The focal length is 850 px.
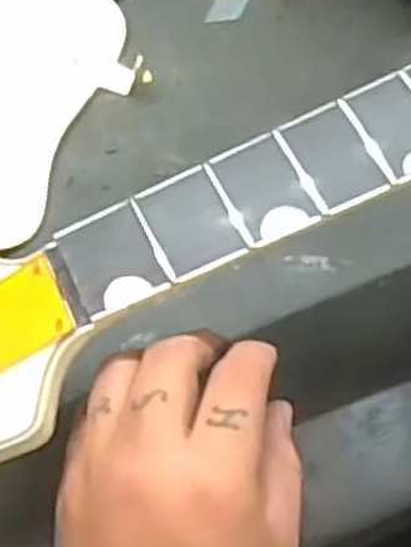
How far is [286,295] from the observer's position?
16.57 inches

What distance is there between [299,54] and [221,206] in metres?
0.188

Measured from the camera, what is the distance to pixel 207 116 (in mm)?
483

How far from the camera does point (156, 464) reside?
0.299m

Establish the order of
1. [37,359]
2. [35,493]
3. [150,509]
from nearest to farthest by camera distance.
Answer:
1. [150,509]
2. [37,359]
3. [35,493]

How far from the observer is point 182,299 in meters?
0.416

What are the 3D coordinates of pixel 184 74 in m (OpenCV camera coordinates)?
(-0.011, -0.108, 0.493)

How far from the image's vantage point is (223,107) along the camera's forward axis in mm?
486

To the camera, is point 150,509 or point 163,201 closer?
point 150,509

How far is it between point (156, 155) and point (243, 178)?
0.135 metres

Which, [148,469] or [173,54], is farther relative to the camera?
[173,54]

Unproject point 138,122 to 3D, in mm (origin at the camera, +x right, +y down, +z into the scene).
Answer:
(-36, -80, 477)

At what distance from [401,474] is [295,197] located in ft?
0.437

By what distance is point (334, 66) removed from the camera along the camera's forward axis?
49.3 centimetres

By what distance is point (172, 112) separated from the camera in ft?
1.584

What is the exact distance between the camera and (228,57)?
498mm

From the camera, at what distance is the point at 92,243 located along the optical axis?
0.340 meters

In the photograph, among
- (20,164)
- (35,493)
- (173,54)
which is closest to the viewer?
(35,493)

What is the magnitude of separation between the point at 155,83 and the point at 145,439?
24.4cm

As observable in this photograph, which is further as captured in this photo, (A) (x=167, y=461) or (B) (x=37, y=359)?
(B) (x=37, y=359)

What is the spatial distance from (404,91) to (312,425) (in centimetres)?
14.9

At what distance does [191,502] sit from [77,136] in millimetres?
243

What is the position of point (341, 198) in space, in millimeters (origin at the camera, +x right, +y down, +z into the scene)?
(53, -28, 337)
